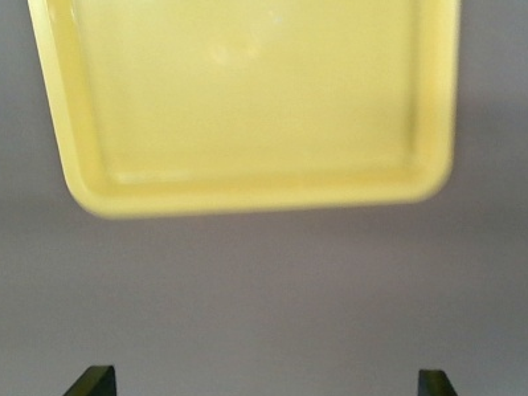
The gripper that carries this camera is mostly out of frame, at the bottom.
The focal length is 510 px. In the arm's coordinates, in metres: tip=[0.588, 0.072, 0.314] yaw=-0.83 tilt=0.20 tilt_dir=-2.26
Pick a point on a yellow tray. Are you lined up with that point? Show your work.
Yellow tray: pixel (245, 31)
Spot straight below the gripper: (280, 151)
Error right in the picture ≈ -0.027 m
Error up in the picture ≈ 0.105 m
Picture right, in the arm's axes = (cos(yaw), sin(yaw)) = (cos(-0.83), sin(-0.83)) = (0.675, -0.738)
Picture up, in the arm's axes = (-sin(yaw), cos(yaw)) = (0.738, 0.675)
Move = error right × picture right + error up × picture up = -0.027 × (0.675, -0.738) + 0.105 × (0.738, 0.675) = (0.059, 0.091) m
New position = tip + move = (0.588, 0.072) + (0.059, 0.091) = (0.647, 0.163) m
Distance to move = √(0.059² + 0.091²) = 0.108 m
Lined up (within 0.02 m)? 0.108 ≥ 0.02, so no
